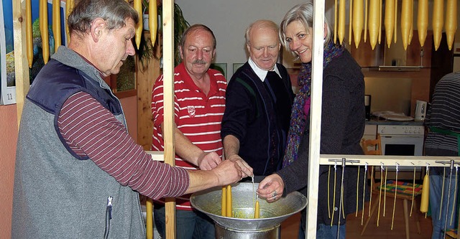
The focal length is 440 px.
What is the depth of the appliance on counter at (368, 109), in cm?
514.5
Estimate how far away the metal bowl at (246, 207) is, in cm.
148.5
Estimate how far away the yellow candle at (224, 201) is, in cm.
140.0
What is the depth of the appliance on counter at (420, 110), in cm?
493.8
